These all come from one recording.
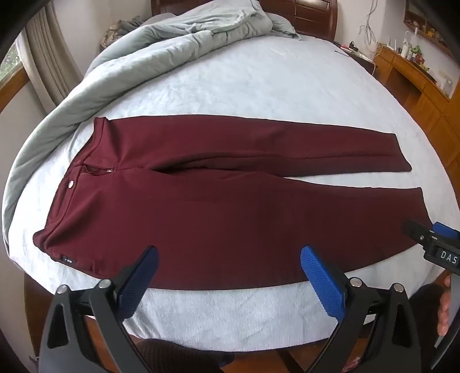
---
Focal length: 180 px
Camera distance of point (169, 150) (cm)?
Close to 32.8 centimeters.
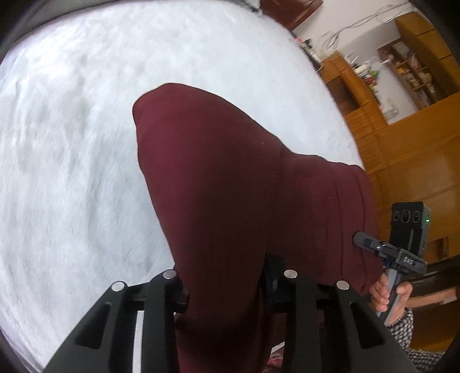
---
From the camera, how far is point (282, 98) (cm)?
Its depth is about 41.5 centimeters.
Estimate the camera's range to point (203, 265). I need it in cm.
Around 8.2 centimeters.
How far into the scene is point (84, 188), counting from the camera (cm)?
13.5 centimeters.
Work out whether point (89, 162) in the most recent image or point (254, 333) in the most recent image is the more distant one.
Point (89, 162) in the most recent image is further.
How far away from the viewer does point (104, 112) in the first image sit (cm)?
Around 45.6 centimeters.
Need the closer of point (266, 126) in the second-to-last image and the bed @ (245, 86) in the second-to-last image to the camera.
That would be point (266, 126) in the second-to-last image.
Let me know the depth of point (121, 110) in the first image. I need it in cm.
45.0 centimeters.
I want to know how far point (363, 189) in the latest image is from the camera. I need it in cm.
The camera is 19.4 centimeters from point (363, 189) in the latest image.
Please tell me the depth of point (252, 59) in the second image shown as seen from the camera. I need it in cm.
It's 41.9 centimeters away.
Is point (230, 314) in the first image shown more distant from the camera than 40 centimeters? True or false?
False.
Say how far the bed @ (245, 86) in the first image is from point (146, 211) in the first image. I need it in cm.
Roughly 47.9 centimeters.
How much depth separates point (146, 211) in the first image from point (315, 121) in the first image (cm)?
Point (315, 121) in the first image is 13.9 centimeters farther back.
